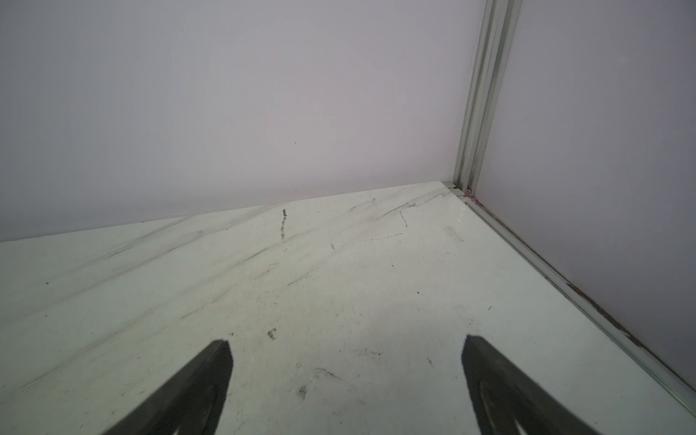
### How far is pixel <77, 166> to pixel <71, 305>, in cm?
Approximately 20.3 cm.

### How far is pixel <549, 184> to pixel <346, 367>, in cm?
Approximately 31.2 cm.

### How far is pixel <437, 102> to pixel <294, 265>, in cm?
Approximately 32.5 cm.

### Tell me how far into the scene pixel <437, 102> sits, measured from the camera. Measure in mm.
Approximately 393 mm.

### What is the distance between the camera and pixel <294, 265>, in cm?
Approximately 28.9 cm.

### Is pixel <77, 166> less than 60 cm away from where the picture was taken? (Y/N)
Y.

